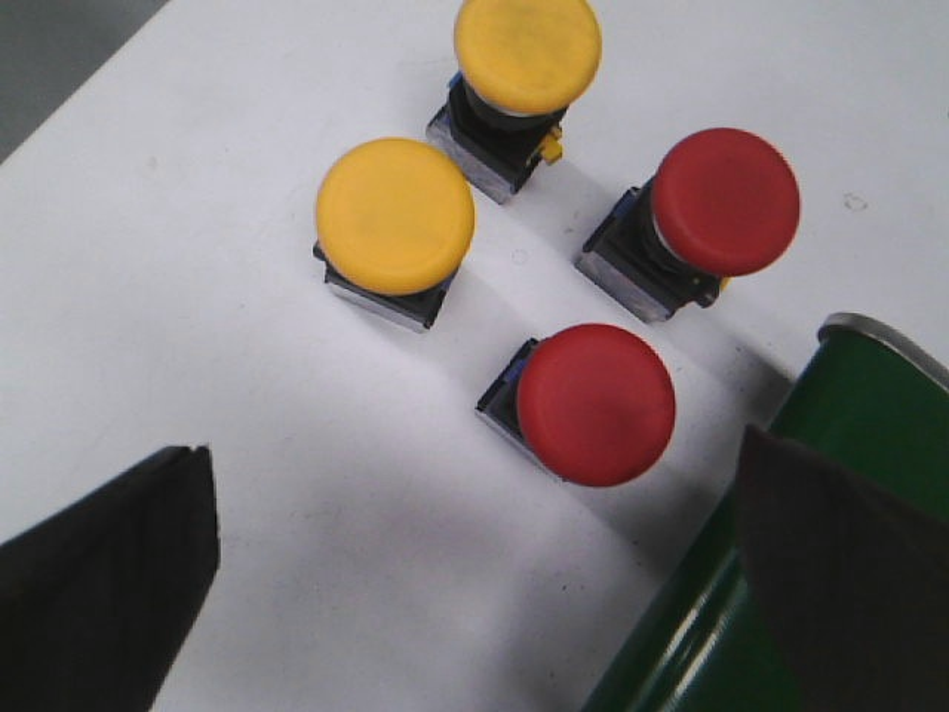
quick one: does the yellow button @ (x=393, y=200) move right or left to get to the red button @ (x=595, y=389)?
Right
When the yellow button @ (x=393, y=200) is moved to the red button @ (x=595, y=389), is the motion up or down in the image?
Down
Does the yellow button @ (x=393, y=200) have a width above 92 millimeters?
No
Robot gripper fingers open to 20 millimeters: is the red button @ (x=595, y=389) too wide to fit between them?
Yes
